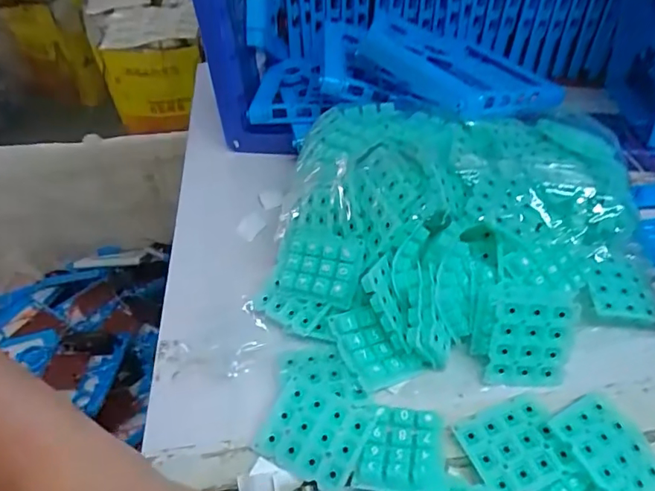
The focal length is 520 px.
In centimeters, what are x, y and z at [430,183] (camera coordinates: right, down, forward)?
(7.1, -4.3, 35.7)

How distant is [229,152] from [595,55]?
419 mm

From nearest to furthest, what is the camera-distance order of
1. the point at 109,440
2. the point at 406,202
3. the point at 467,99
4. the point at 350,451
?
1. the point at 109,440
2. the point at 350,451
3. the point at 406,202
4. the point at 467,99

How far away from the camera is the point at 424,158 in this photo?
0.375 m

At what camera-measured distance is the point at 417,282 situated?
1.114 feet

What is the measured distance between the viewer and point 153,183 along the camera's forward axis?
42.79 inches

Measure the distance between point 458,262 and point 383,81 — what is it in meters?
0.235

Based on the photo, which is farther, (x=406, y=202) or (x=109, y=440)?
(x=406, y=202)

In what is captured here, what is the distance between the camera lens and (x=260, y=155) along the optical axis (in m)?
0.549

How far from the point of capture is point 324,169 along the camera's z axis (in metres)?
0.398

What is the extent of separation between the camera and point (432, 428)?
307mm

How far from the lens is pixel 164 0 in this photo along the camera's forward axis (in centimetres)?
164.0

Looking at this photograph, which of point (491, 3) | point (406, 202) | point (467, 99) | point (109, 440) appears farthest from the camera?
point (491, 3)

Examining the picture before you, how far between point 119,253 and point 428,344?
104.5cm

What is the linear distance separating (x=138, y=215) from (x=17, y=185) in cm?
24.2

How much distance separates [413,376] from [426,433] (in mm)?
44

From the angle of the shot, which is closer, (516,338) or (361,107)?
(516,338)

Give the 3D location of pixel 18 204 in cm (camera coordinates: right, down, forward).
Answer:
(-66.5, -8.7, 111.1)

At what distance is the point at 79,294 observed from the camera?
1087 millimetres

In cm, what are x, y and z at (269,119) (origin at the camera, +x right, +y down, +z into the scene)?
(-5.9, -12.9, 52.5)

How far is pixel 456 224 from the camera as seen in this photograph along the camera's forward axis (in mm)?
351

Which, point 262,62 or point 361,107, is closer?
point 361,107

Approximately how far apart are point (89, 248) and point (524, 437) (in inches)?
46.14
